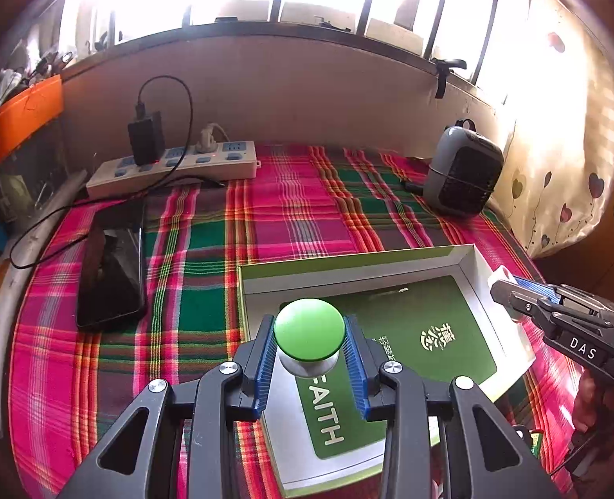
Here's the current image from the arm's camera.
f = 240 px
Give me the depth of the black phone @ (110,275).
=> 16.1 cm
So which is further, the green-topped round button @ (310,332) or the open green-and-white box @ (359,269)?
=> the open green-and-white box
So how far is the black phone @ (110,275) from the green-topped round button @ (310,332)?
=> 18.5 cm
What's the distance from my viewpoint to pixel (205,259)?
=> 20.1 cm
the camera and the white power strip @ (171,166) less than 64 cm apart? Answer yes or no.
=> yes
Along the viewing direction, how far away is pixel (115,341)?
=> 13.2 cm
